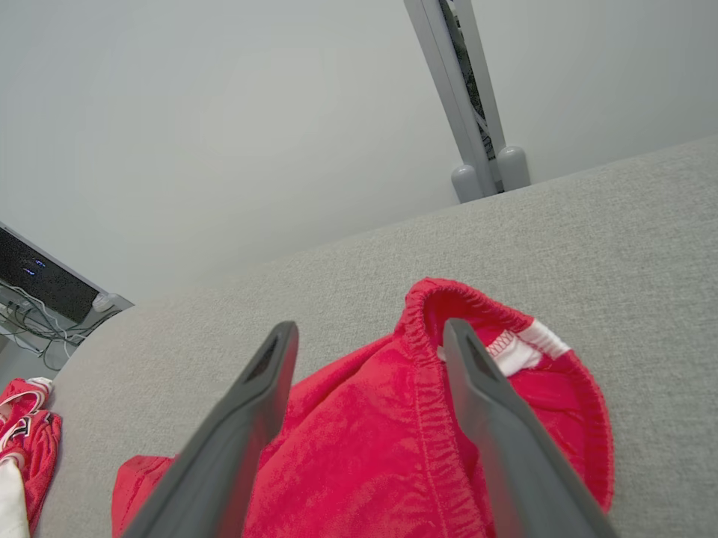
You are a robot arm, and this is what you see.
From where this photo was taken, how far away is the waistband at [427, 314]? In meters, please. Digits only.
0.156
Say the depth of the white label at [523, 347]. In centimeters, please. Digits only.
17.0
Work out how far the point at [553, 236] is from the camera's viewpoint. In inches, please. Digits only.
9.7
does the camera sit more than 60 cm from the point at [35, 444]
No.
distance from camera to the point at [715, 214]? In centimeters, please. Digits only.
20.1
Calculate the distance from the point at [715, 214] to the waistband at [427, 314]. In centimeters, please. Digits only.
18.5
